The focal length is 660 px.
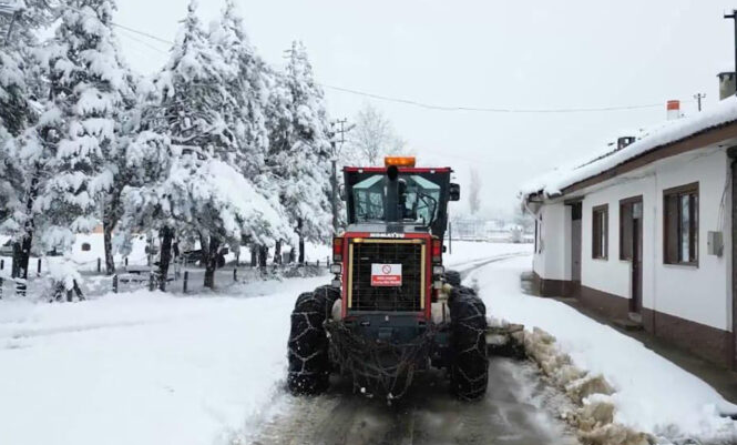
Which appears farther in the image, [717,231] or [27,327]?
[27,327]

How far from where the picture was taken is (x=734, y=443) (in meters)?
5.74

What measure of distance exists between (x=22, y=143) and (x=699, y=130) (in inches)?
752

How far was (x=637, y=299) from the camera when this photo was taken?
13010 millimetres

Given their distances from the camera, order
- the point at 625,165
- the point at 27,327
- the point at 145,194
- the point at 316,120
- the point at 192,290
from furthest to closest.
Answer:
the point at 316,120 > the point at 192,290 > the point at 145,194 > the point at 27,327 > the point at 625,165

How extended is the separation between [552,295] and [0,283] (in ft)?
51.1

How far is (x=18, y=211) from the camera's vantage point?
68.5 ft

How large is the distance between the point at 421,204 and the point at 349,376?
238 cm

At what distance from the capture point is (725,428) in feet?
19.5

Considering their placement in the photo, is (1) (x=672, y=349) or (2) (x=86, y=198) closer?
(1) (x=672, y=349)

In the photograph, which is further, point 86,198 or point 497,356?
point 86,198

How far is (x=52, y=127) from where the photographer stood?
67.7 feet

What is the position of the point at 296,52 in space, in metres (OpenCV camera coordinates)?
(-3.50, -8.24, 32.37)

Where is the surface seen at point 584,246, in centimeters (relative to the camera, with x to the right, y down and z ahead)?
(555, 63, 1682)

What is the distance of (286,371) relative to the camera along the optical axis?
8.52 metres

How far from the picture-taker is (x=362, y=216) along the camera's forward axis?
8.61 meters

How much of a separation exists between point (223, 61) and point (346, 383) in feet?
50.7

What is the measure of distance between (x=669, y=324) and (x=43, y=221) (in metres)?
18.3

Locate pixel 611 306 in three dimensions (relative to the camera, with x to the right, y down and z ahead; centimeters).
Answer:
(526, 182, 1417)

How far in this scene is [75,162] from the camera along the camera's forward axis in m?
19.8

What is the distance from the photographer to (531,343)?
9.82 m

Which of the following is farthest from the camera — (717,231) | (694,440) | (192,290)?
(192,290)

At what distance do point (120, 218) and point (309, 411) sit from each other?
18517 mm
